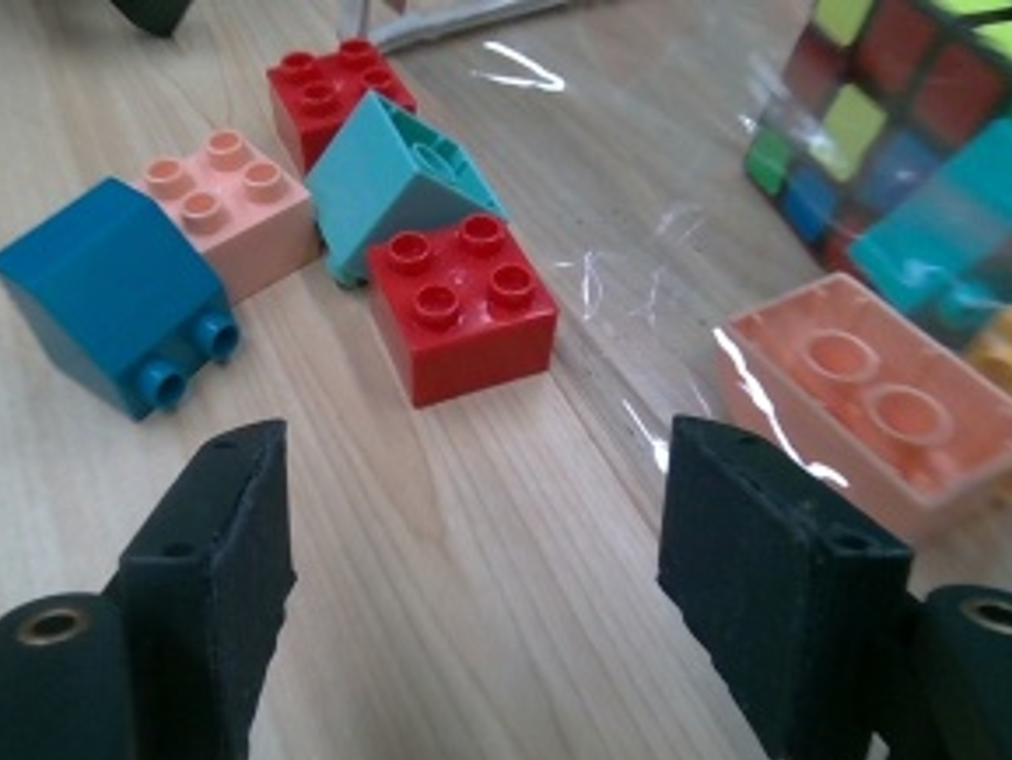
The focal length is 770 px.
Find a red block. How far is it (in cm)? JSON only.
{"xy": [460, 302], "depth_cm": 15.0}
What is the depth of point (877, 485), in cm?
12.7
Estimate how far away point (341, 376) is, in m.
0.168
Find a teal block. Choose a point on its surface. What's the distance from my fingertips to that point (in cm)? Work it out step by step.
Where the fingertips would meet: at (476, 465), depth ≈ 11.2 cm
Teal block: at (400, 180), depth ≈ 15.9 cm
Ahead = object depth - fingertip depth = 15.9 - 11.2 = 4.7 cm
Right of the fingertips ≈ -1.2 cm
Down from the fingertips ≈ -5.6 cm
Total distance = sqrt(ahead^2 + right^2 + down^2) = sqrt(4.7^2 + (-1.2)^2 + (-5.6)^2) = 7.4 cm
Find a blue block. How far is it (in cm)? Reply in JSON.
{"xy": [117, 288], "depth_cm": 15.0}
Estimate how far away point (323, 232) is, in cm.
17.6
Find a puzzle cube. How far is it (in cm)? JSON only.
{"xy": [943, 78], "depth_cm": 14.2}
